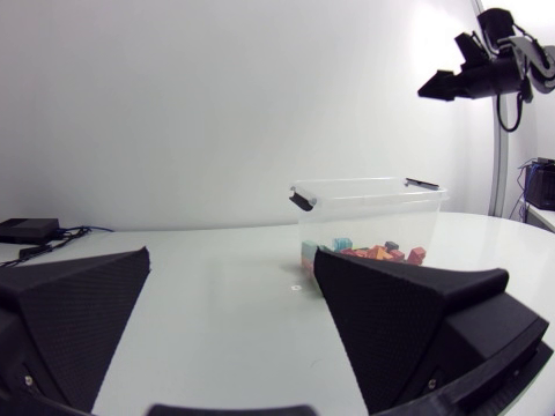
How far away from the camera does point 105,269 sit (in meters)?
0.064

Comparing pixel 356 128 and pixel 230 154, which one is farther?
pixel 356 128

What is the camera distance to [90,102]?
60.8cm

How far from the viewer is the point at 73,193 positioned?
0.661 meters

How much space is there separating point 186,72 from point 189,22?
0.173m

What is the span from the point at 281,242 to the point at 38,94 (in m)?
0.935

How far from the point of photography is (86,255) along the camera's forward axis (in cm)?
52.4

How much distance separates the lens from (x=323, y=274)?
0.101 metres

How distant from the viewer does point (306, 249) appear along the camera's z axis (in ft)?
1.647

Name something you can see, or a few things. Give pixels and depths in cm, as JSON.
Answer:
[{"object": "container", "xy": [368, 214], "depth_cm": 39.4}]

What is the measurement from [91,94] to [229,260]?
0.655 metres

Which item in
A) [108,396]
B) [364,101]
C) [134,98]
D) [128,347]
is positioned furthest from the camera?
[364,101]

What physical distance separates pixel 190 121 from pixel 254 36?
1.121 feet

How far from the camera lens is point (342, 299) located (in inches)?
3.45

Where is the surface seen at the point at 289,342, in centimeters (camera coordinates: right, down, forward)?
(2.3, 18.2, 32.4)

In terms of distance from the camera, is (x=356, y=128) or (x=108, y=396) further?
(x=356, y=128)

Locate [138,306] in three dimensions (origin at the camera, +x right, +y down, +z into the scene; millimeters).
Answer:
(-223, 170, 369)

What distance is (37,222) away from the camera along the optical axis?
0.560 meters
